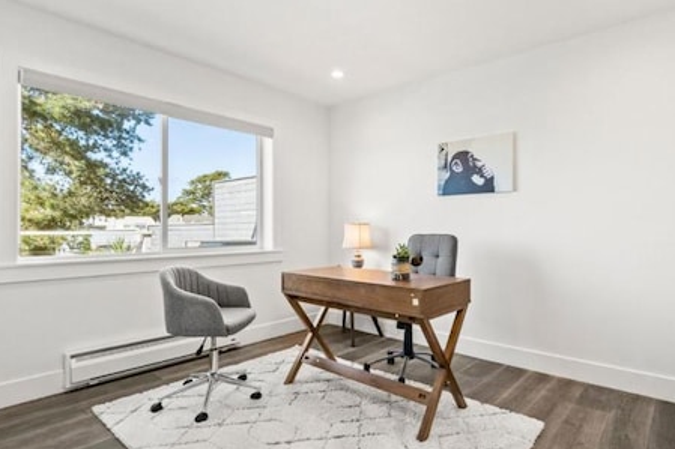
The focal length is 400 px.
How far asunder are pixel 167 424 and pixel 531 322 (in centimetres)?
261

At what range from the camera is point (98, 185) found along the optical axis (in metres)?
3.23

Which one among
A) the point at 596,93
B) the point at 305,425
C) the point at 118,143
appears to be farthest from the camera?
the point at 118,143

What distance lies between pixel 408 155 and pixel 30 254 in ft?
10.1

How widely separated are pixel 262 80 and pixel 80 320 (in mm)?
2560

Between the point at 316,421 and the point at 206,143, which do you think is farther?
the point at 206,143

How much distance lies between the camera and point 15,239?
2821 millimetres

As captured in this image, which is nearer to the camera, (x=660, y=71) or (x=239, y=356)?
(x=660, y=71)

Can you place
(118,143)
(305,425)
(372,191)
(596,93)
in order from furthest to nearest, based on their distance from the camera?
(372,191) → (118,143) → (596,93) → (305,425)

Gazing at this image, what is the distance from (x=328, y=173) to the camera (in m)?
4.76

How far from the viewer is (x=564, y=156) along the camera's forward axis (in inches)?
113

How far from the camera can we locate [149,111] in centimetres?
343

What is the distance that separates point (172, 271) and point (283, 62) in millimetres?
1981

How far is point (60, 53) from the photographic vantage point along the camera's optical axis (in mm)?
2962

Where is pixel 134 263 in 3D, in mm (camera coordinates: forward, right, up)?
(3296, -1554, -303)

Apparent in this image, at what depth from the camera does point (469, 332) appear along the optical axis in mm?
3406

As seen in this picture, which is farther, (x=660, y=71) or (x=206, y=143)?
(x=206, y=143)

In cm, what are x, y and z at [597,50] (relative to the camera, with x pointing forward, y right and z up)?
(270, 191, 128)

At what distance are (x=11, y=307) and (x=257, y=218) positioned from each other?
2013 mm

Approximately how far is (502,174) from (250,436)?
2614 mm

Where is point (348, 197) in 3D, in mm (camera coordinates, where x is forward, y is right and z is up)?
(4520, 149, 310)

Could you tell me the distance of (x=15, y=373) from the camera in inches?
111

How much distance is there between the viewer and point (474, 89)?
134 inches
